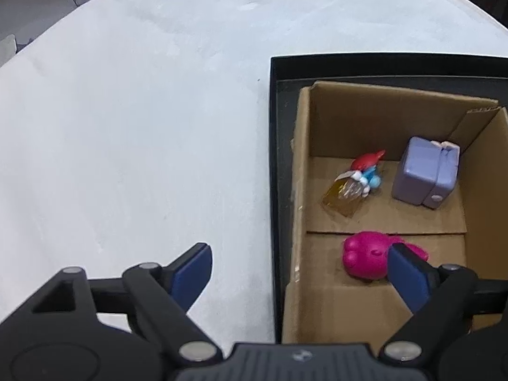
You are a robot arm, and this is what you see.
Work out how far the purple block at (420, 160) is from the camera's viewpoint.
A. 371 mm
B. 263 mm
B. 263 mm
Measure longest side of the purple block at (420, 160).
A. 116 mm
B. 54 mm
B. 54 mm
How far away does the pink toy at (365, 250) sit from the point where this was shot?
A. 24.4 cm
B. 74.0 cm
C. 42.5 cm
A. 24.4 cm
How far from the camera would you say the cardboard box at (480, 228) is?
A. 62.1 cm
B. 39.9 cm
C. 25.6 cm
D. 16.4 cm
C. 25.6 cm
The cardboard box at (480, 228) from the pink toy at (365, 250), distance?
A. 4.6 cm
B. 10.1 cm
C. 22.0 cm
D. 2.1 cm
B. 10.1 cm
